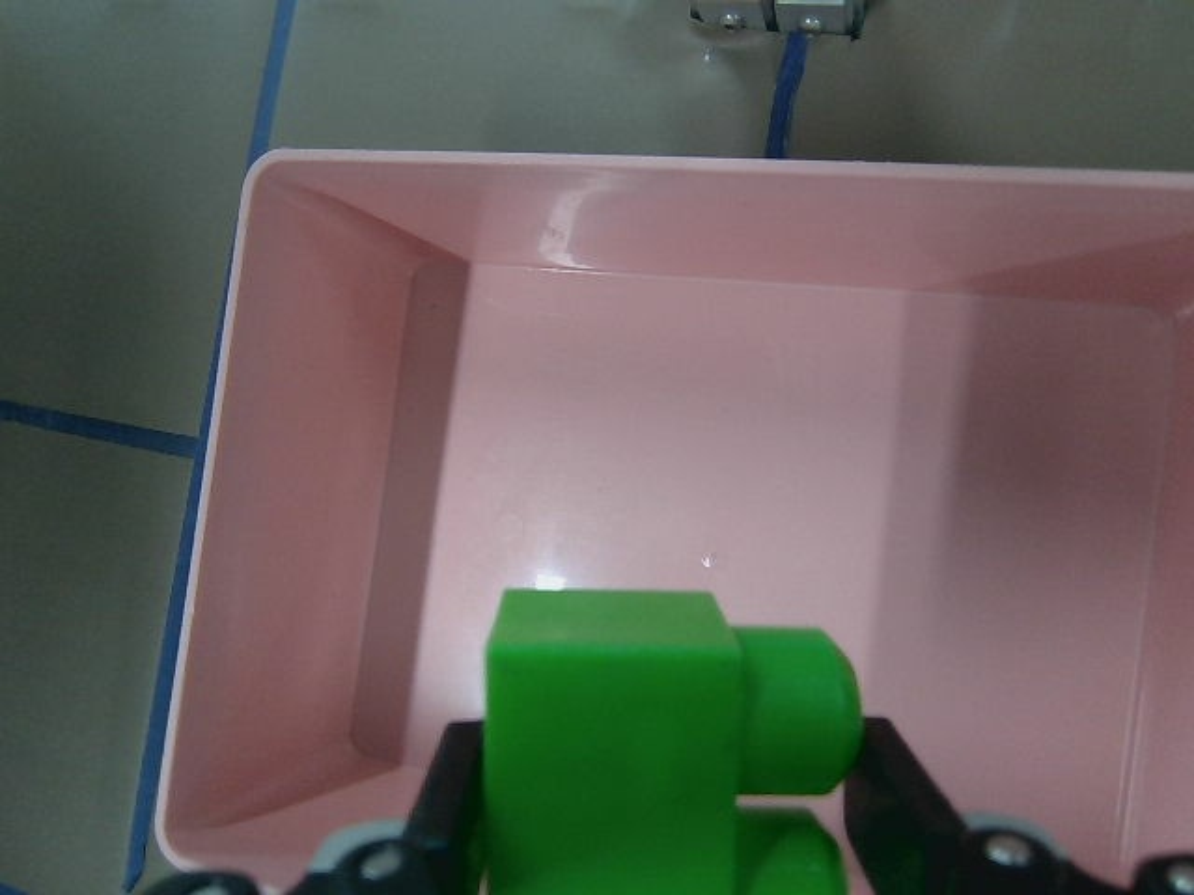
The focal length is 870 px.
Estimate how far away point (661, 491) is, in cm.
35.1
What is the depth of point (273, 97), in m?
0.42
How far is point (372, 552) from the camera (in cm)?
38.3
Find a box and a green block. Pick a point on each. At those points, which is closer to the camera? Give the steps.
Box: pixel (868, 401), depth ~ 33.2 cm
Green block: pixel (616, 688), depth ~ 13.0 cm
Comparison: 13.0 < 33.2
Closer to the camera: green block
